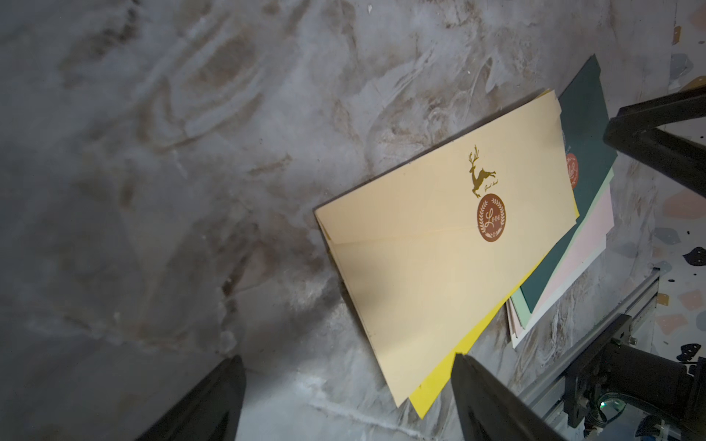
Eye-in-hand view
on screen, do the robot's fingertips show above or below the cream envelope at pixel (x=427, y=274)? below
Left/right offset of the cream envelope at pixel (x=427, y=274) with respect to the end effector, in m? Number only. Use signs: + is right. 0.048
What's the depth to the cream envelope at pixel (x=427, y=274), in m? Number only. 0.149
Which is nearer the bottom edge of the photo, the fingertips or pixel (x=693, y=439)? pixel (x=693, y=439)
